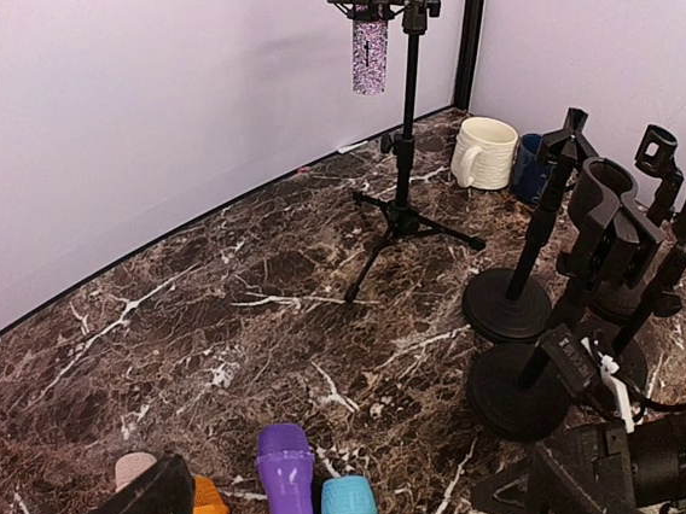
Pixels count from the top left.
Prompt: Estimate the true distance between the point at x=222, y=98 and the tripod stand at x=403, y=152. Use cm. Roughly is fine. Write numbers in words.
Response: Twenty-eight centimetres.

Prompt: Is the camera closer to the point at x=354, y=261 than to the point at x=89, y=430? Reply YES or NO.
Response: NO.

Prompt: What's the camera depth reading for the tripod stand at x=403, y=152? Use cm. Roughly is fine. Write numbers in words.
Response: Forty-three centimetres.

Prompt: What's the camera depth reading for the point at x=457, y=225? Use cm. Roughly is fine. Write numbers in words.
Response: Fifty-six centimetres.

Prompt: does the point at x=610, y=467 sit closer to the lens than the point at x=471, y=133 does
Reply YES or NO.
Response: YES.

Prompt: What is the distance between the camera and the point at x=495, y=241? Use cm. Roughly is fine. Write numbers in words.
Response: Fifty-four centimetres.

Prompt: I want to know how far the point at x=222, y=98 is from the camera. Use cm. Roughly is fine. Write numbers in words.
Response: Fifty-three centimetres.

